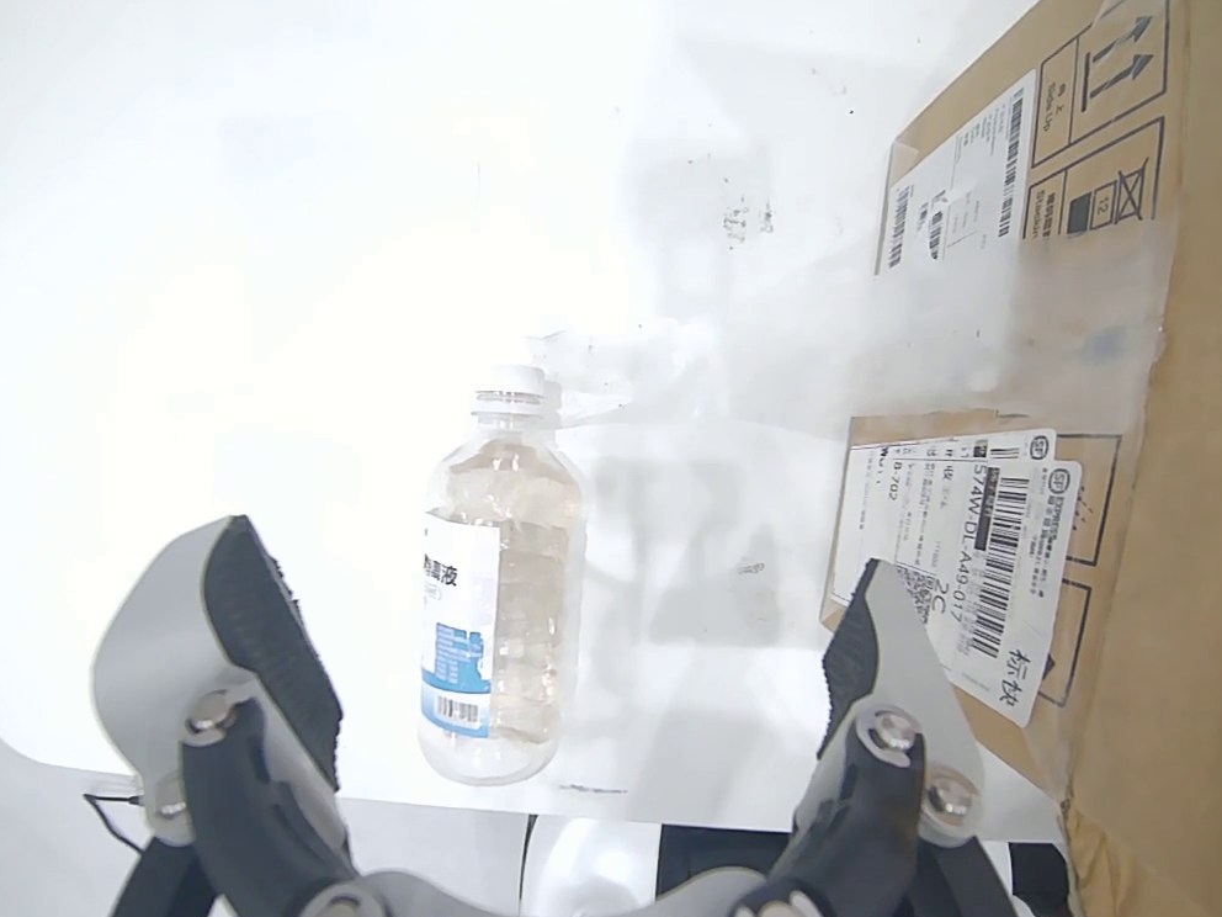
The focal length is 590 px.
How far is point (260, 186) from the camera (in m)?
0.27
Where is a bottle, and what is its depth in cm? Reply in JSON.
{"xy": [504, 524], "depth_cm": 23.6}
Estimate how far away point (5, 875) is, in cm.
101.1
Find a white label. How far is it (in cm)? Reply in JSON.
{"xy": [460, 556], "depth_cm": 23.5}
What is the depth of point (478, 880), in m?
1.00
